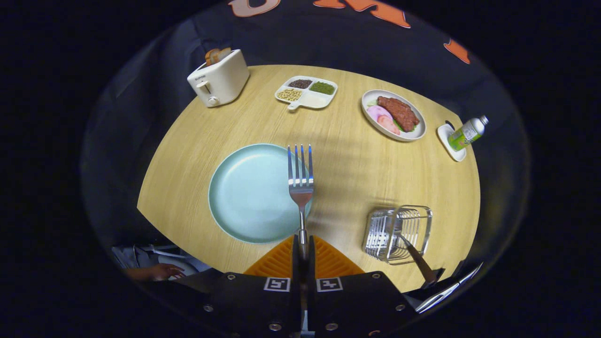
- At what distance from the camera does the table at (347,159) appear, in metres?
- Approximately 0.310 m.
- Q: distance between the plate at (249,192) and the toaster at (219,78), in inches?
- Roughly 14.0 in in a straight line.
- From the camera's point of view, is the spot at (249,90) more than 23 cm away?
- yes
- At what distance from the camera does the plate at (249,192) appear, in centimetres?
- Depth: 28.4 cm.
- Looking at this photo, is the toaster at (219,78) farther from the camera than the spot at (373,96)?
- no
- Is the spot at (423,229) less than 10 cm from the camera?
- no
